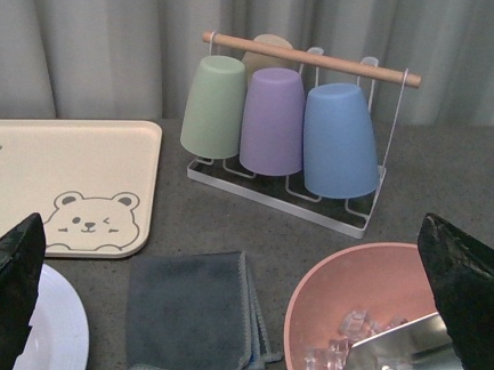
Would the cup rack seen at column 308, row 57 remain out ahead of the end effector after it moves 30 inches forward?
no

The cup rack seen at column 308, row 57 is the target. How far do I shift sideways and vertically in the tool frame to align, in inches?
right by 5.1 inches; down by 4.9 inches

